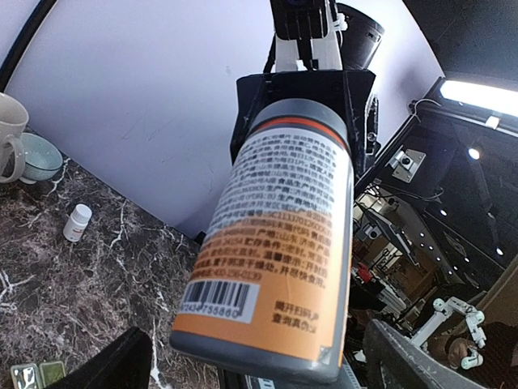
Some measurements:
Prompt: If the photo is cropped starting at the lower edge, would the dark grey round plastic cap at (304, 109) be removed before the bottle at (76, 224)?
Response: No.

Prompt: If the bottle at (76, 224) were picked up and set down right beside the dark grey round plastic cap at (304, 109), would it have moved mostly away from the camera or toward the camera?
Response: Toward the camera.

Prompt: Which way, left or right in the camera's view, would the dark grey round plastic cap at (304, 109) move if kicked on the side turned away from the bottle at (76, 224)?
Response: Left.

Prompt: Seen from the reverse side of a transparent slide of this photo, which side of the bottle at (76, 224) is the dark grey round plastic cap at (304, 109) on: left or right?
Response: Left.

